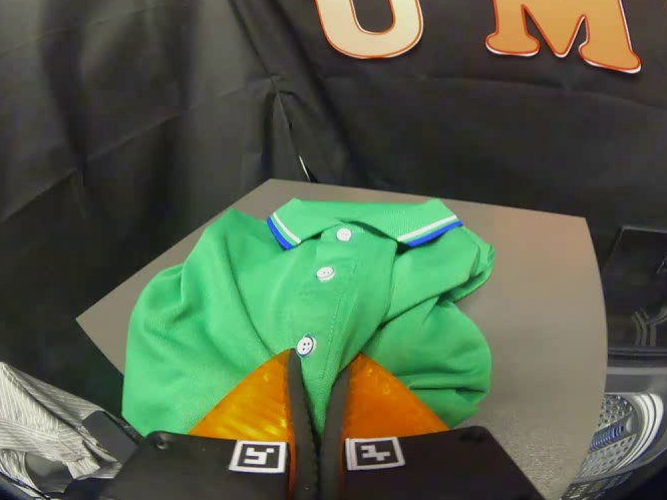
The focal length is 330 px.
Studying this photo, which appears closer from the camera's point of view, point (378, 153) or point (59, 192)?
point (59, 192)

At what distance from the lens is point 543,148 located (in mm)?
640

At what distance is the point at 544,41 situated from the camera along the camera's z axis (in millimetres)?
459

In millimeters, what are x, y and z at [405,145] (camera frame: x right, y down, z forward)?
(208, -335, 874)

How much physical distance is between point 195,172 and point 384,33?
0.666 meters

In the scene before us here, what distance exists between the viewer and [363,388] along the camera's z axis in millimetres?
108

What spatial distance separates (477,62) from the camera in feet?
1.946

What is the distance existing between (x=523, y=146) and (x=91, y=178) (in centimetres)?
102.9

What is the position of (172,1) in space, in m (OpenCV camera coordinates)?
(-0.441, -0.779, 0.562)

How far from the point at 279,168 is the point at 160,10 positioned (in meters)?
0.710

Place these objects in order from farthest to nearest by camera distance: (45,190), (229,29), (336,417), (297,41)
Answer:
(297,41), (229,29), (45,190), (336,417)

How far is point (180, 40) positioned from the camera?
2.094ft

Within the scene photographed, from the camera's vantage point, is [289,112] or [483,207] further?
[289,112]

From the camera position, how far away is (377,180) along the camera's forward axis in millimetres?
1017

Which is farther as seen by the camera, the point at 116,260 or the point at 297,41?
the point at 297,41

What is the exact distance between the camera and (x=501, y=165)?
2.437ft

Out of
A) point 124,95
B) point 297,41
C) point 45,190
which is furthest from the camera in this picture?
point 297,41

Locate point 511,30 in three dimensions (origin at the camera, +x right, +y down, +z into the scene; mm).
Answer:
(408, -541, 486)

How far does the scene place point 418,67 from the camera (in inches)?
27.07

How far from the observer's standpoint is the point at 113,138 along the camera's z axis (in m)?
0.604

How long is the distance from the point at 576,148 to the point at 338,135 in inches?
28.72

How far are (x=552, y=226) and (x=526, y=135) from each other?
20.96 inches

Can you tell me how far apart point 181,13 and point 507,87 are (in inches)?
35.07
